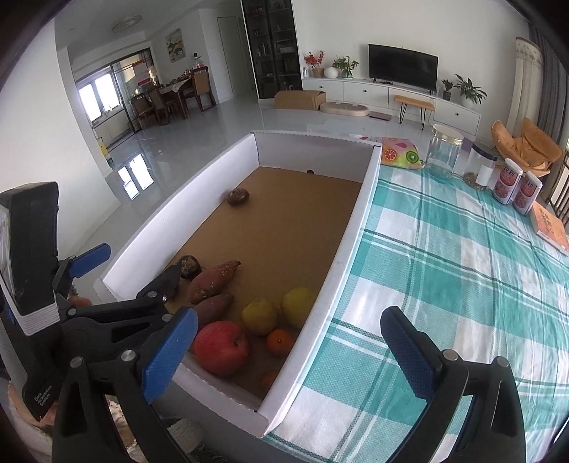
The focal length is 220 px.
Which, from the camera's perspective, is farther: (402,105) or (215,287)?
(402,105)

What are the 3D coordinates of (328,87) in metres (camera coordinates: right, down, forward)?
(0.526, -2.066, 2.294)

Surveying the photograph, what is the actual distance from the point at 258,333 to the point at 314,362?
0.262 feet

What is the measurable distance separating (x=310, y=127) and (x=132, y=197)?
195.8 cm

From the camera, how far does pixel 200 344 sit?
217 millimetres

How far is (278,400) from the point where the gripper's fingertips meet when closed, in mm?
87

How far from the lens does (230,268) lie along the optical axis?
32.1cm

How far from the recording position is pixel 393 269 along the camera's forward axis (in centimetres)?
31.6

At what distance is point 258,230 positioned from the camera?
393 mm

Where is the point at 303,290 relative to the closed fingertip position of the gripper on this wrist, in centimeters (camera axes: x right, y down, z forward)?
(1.9, 1.9, 13.6)

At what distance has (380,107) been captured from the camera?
2.15 m

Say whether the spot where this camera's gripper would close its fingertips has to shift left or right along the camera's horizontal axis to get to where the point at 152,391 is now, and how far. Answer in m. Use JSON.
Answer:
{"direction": "left", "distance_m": 0.052}

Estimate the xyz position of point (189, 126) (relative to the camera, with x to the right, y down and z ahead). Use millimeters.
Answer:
(-1532, -1848, 2814)

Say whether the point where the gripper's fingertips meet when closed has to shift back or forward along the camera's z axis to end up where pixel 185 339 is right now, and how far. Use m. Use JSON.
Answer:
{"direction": "back", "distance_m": 0.036}

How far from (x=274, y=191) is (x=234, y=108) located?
3426mm

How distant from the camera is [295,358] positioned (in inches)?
6.40

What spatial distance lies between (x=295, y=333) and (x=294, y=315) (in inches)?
1.37

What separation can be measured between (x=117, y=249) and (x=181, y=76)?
3927 mm

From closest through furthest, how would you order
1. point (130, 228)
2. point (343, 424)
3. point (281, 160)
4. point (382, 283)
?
point (343, 424)
point (382, 283)
point (281, 160)
point (130, 228)

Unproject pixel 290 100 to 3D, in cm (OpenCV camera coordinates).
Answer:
(3.2, -186.9, 240.6)

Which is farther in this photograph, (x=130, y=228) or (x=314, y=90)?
(x=314, y=90)

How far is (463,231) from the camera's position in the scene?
1.119 ft

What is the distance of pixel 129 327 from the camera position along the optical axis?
0.307 ft

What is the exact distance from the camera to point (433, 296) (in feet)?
0.90

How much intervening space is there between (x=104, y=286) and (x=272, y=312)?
0.23 meters

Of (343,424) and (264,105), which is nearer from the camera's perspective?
(343,424)

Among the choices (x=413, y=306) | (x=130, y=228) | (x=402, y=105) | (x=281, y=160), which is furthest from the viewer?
(x=402, y=105)
